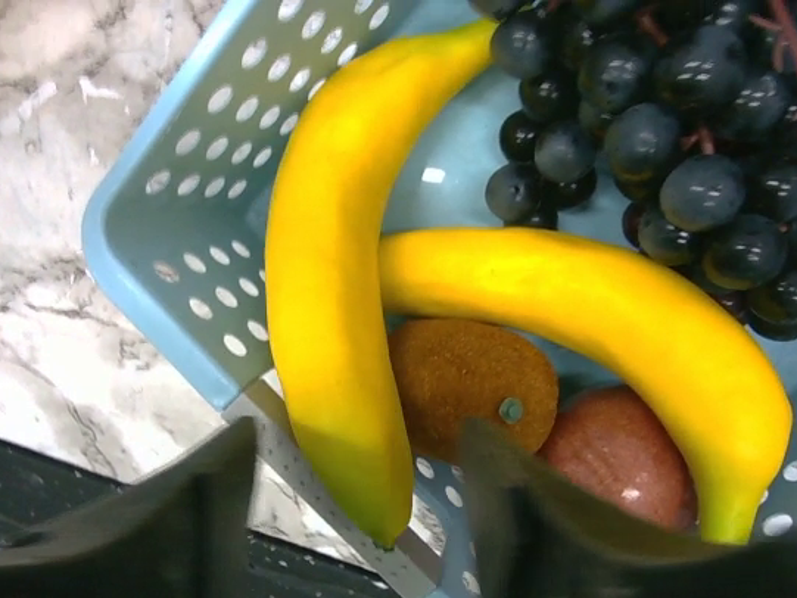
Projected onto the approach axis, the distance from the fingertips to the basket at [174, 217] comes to 6.9 cm.
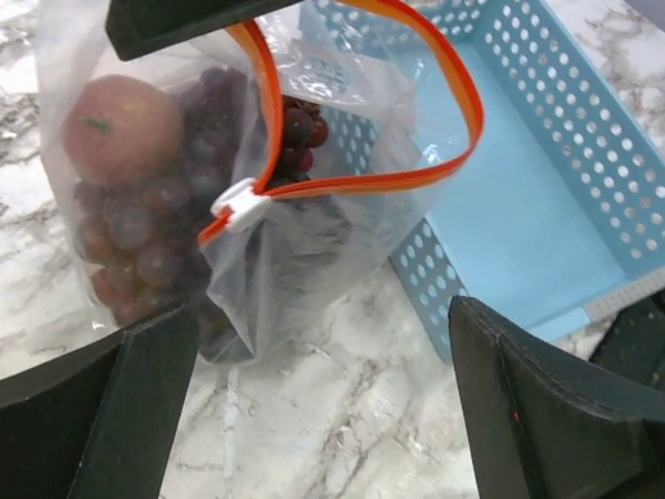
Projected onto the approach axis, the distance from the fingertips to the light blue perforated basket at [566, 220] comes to 20.7 cm.
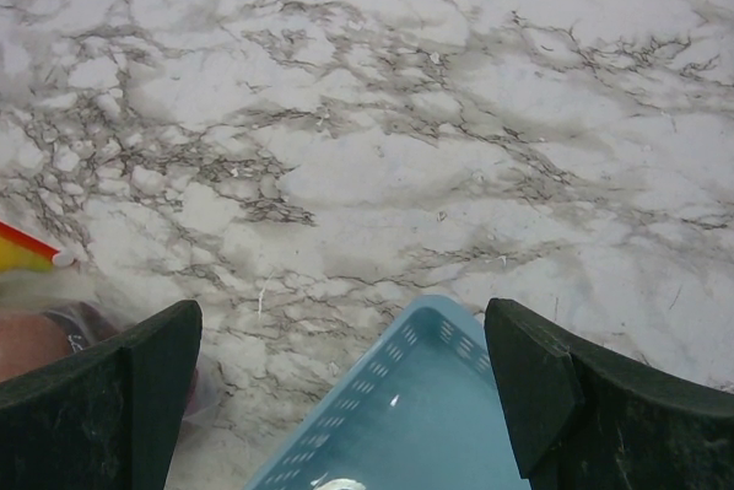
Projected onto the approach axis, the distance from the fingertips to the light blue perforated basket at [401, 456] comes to 2.0 cm.
